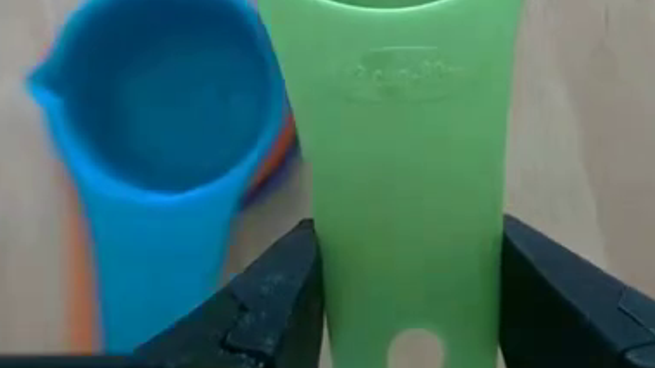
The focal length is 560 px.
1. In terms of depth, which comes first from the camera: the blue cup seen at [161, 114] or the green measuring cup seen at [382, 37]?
the green measuring cup
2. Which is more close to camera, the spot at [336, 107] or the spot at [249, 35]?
The spot at [336, 107], I think.
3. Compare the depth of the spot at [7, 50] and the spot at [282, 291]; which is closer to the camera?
The spot at [282, 291], by the look of it.
